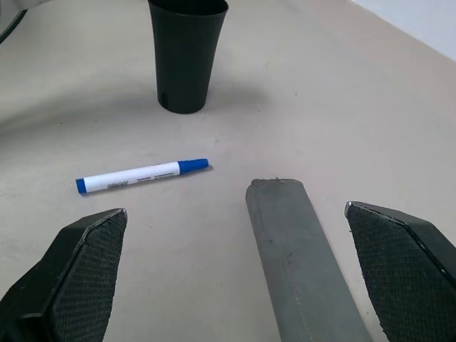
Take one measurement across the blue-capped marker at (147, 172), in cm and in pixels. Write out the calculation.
True span ≈ 12.7 cm
Edge pixels: (77, 187), (207, 161)
Span in pixels = √((207 − 77)² + (187 − 161)²) = 133 px
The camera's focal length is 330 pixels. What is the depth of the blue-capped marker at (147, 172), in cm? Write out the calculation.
Distance = focal length × true span ÷ span in pixels = 330 × 12.7 ÷ 133 = 31.5 cm
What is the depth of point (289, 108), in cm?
42.9
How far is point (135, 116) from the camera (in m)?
0.39
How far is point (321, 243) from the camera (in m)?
0.26
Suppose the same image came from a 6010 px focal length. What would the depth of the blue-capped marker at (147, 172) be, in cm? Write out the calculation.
Distance = focal length × true span ÷ span in pixels = 6010 × 12.7 ÷ 133 = 573.9 cm
